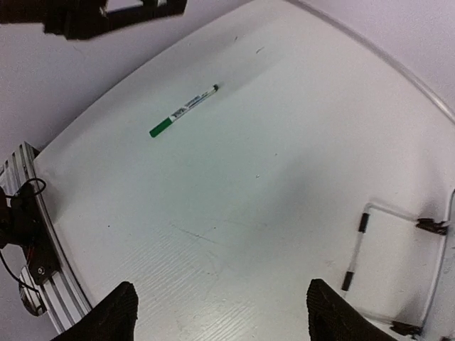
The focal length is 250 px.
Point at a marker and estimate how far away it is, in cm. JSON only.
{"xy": [197, 99], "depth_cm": 41.1}
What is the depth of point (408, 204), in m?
0.298
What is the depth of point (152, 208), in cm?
35.3
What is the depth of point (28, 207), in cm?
36.1
